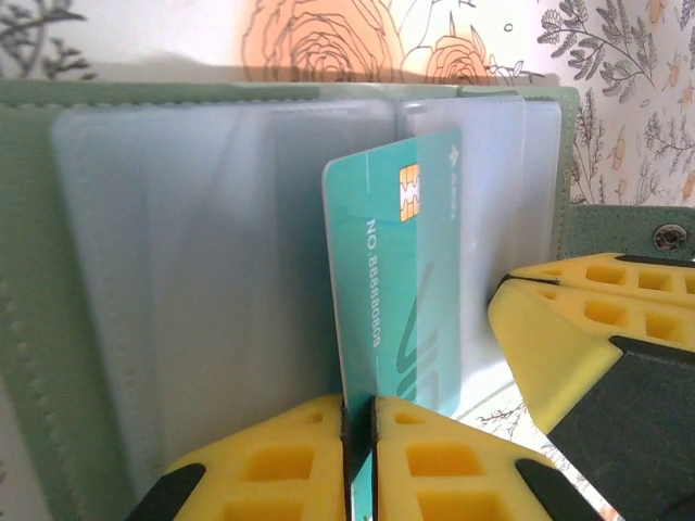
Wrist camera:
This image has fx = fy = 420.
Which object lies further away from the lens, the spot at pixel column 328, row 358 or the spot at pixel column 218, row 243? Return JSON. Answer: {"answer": "spot at pixel column 328, row 358"}
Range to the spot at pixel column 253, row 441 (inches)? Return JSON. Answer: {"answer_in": 2.7}
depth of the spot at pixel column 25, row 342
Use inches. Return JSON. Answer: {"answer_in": 2.4}
